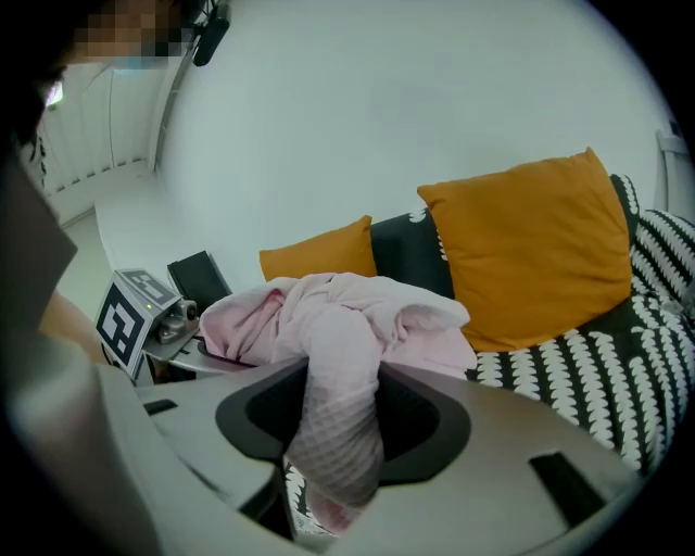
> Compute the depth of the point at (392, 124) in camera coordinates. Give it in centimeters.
40.8 cm
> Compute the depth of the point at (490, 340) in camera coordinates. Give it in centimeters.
26.0 cm
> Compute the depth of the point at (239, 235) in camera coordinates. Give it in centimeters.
98.0 cm
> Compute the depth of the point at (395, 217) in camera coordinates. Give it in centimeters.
50.9 cm
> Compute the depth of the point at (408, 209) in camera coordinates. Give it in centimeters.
51.9 cm
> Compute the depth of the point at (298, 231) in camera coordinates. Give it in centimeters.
74.8 cm
